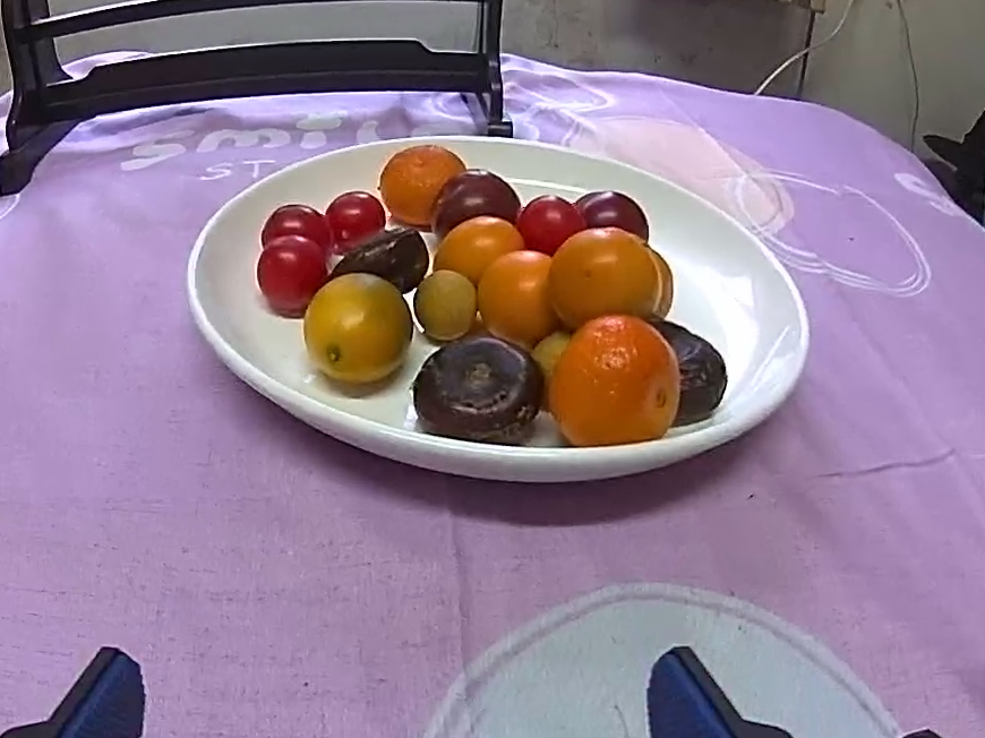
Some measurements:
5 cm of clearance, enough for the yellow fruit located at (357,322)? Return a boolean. True
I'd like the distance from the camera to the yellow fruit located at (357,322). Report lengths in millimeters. 227 mm from the camera.
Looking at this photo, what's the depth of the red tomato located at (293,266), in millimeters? 267 mm, roughly.
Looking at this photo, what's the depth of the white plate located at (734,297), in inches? 11.2 in from the camera.
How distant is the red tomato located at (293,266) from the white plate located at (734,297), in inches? My estimate is 7.7 in.
